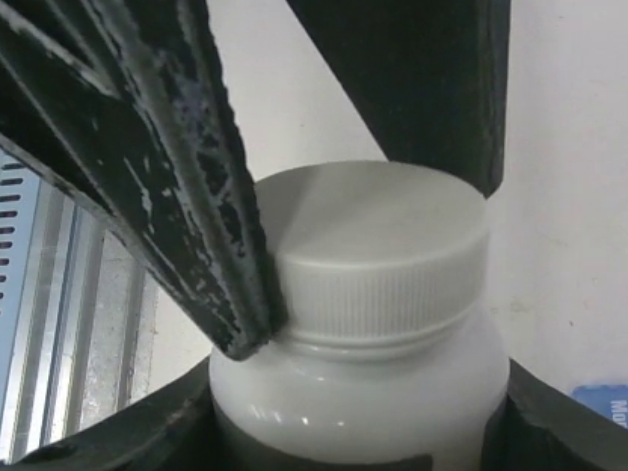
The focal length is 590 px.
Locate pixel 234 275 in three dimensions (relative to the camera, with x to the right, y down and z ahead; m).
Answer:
(-0.009, 0.005, 0.072)

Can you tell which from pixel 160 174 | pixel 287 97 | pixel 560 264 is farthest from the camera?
pixel 287 97

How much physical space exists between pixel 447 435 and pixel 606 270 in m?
0.25

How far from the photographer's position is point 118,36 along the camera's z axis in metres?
0.06

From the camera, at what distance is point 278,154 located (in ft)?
1.17

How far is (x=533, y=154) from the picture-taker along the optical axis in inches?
12.62

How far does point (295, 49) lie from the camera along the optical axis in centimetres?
37.9

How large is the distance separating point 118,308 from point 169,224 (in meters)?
0.30

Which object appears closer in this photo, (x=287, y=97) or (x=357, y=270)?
(x=357, y=270)

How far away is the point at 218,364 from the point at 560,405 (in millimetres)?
55

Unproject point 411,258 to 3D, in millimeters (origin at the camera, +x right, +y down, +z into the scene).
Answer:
(12, 3, 73)

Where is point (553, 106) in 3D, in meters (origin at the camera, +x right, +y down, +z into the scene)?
(0.136, -0.073, 0.327)

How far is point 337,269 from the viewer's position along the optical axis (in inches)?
2.89

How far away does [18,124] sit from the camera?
0.08 meters

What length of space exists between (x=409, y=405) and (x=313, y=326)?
0.058 ft

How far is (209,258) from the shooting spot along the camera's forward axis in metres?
0.07

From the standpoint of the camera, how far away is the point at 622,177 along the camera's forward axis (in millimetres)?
305

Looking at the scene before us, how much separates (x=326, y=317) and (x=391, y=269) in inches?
0.42

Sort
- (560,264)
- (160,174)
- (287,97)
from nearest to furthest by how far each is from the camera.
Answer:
(160,174) < (560,264) < (287,97)

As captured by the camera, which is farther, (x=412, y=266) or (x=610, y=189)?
(x=610, y=189)

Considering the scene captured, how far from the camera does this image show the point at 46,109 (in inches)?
2.87

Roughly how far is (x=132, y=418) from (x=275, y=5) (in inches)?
13.80

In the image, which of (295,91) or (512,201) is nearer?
(512,201)
